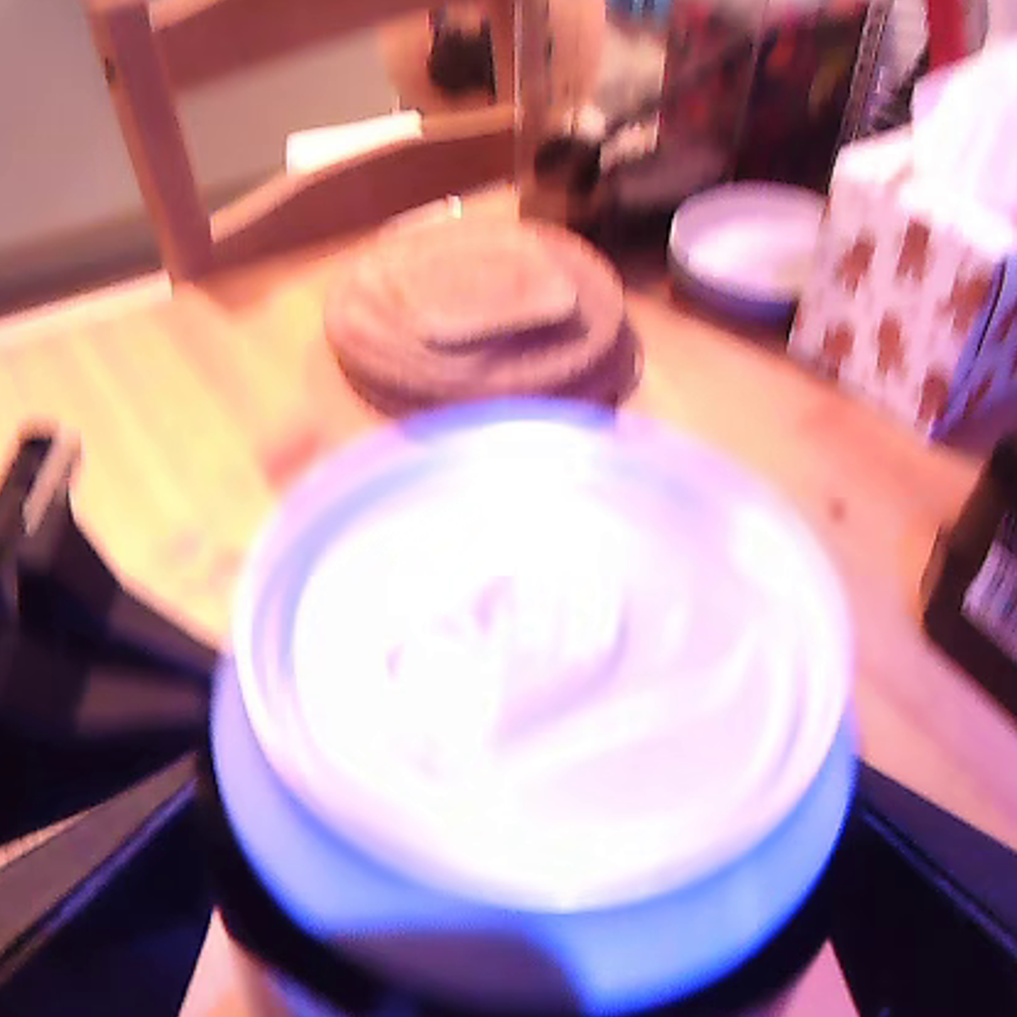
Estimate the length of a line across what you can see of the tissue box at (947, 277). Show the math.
Actual size ≈ 12.1 cm
Endpoints: (907, 417), (970, 198)
Size in the image = √((970 - 907)² + (417 - 198)²) = 228 px
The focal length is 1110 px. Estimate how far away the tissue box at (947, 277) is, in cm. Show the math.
Distance = focal length × actual size / size in the image = 1110 × 12.1 / 228 = 58.9 cm
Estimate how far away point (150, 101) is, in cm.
68.9
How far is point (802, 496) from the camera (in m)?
0.599
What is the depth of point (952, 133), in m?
0.577
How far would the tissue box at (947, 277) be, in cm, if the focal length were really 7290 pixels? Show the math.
Distance = focal length × actual size / size in the image = 7290 × 12.1 / 228 = 386.9 cm
